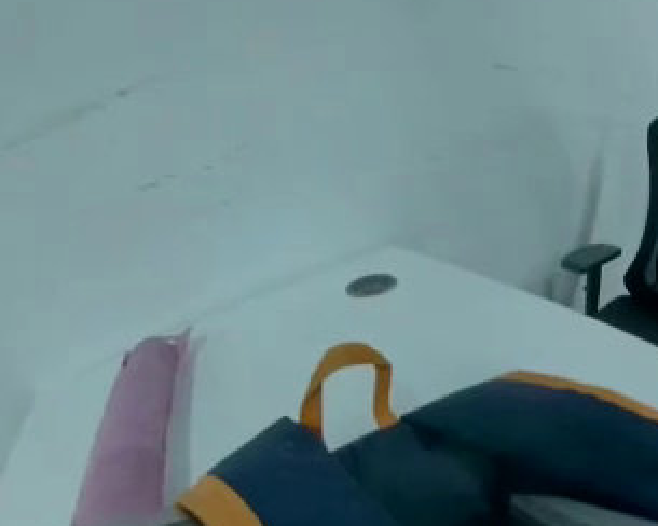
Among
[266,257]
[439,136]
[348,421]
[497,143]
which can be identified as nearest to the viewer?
[348,421]

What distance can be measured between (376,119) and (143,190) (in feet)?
1.111

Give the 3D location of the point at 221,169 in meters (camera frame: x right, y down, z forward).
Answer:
(-0.138, -0.123, 0.427)

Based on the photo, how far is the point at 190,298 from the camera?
0.439 metres

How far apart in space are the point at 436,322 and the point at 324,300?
0.151 metres

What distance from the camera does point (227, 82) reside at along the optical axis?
1.335 ft

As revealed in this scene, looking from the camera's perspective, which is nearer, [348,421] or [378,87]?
[348,421]

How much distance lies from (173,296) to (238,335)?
12.8cm

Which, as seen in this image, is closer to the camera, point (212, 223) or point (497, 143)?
point (212, 223)

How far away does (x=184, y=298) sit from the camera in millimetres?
435

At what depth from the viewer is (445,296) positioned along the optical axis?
1.139 feet

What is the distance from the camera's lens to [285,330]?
13.78 inches

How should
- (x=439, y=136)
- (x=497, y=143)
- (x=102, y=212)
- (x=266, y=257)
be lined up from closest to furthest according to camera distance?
1. (x=102, y=212)
2. (x=266, y=257)
3. (x=439, y=136)
4. (x=497, y=143)

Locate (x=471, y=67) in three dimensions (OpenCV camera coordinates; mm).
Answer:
(245, -375, 553)

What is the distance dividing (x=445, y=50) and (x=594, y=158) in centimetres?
64.1

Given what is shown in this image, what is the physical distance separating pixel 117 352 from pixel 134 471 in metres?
0.294

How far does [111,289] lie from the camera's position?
1.283 feet

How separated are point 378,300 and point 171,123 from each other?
32.9 centimetres

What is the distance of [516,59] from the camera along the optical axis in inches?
23.32

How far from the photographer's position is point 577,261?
64.8cm

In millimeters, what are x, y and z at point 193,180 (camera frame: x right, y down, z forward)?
(-171, -108, 415)

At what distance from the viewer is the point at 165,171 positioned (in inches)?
15.67

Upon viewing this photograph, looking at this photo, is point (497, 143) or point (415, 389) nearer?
point (415, 389)
